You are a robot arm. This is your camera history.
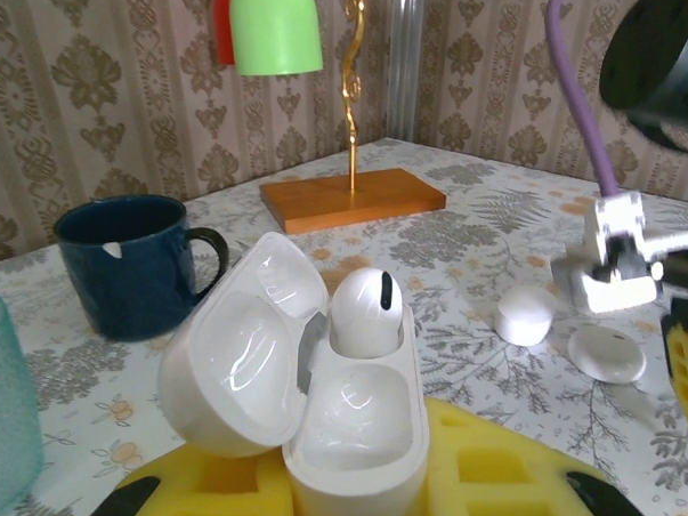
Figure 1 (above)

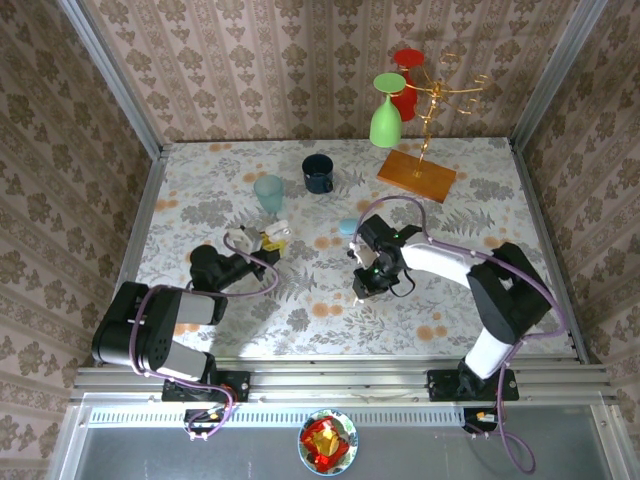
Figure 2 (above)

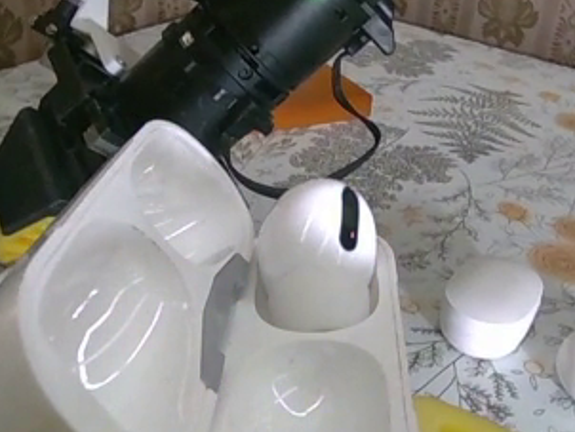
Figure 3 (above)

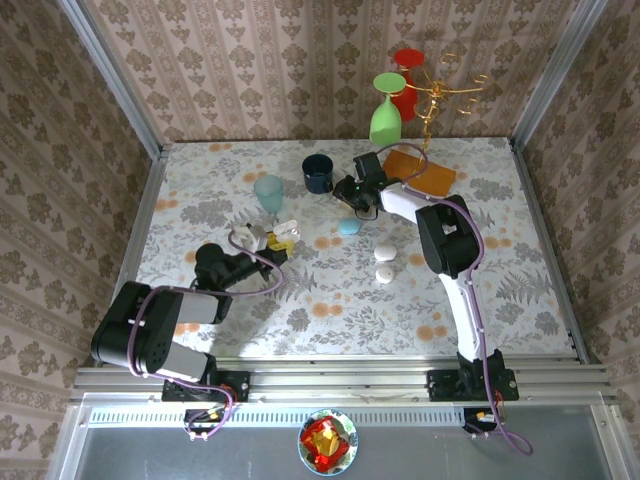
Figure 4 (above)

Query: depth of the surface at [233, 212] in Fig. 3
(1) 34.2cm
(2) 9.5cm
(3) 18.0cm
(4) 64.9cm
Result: 2
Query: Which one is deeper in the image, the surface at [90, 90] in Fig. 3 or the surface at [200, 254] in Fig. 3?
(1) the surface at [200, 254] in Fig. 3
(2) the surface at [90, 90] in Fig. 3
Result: 2
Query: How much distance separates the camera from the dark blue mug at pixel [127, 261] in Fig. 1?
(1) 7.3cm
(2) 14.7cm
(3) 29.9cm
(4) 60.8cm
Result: 3
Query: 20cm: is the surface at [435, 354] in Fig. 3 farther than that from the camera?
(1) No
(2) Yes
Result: 2
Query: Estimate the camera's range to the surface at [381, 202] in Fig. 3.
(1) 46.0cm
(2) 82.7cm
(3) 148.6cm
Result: 1
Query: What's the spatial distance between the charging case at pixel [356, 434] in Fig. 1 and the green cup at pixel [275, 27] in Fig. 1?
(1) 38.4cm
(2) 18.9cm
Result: 1
